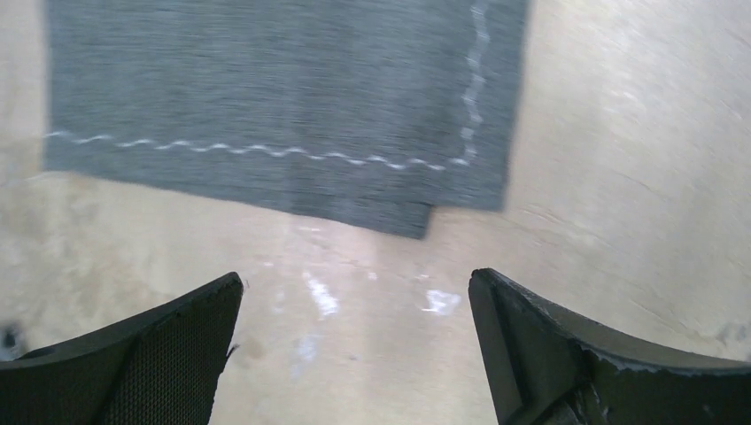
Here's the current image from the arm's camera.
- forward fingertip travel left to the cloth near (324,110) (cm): 10.0
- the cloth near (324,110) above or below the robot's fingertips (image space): above
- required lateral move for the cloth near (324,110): left
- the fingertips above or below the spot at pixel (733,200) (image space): below
